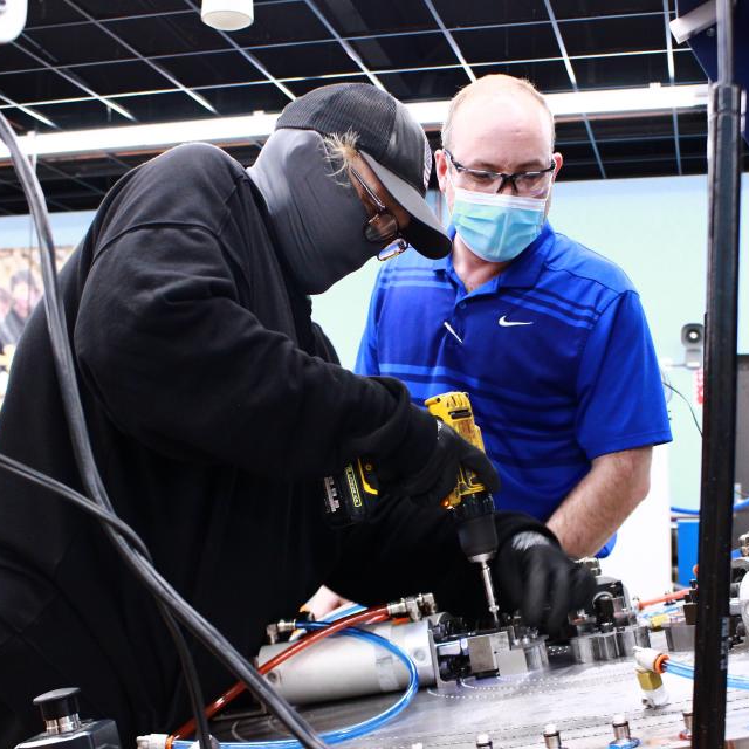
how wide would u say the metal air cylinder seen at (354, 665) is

0.07m

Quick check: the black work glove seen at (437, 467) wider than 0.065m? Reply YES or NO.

YES

